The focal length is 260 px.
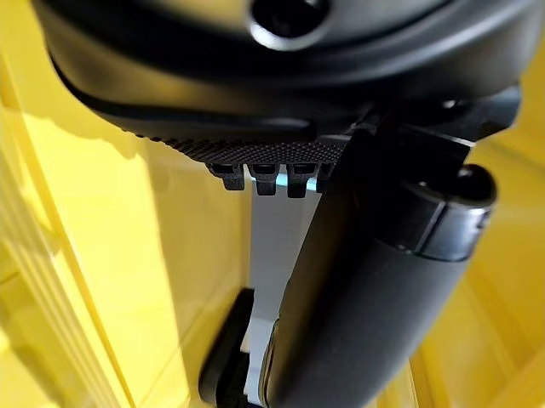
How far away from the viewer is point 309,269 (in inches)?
2.91

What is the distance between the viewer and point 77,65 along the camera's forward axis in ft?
0.177

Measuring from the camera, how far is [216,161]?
102mm

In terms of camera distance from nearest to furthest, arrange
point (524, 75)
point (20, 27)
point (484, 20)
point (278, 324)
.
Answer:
1. point (484, 20)
2. point (278, 324)
3. point (20, 27)
4. point (524, 75)

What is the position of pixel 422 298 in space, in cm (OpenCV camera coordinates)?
(3.2, 1.9, 6.1)

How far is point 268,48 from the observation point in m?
0.047

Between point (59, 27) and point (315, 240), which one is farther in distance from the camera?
point (315, 240)

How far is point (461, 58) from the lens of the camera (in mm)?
43

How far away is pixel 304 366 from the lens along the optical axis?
81 millimetres

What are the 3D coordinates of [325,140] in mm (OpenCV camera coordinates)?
(12, -23, 78)

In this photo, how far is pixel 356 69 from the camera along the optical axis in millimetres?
47

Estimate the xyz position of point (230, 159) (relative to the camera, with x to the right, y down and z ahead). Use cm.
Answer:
(-2.1, -2.2, 9.9)

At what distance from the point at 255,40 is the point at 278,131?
0.068ft

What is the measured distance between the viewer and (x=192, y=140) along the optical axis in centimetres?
8.2

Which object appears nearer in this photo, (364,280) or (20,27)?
(364,280)

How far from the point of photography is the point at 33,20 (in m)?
0.118

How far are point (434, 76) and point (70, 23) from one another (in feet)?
0.218

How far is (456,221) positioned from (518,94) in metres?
0.027

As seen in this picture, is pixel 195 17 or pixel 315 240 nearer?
pixel 195 17

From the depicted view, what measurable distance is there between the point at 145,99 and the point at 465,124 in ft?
0.232

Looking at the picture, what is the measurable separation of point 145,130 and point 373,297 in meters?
0.074

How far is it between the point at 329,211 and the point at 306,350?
4.3cm

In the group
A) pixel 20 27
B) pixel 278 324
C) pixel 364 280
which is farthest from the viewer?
pixel 20 27
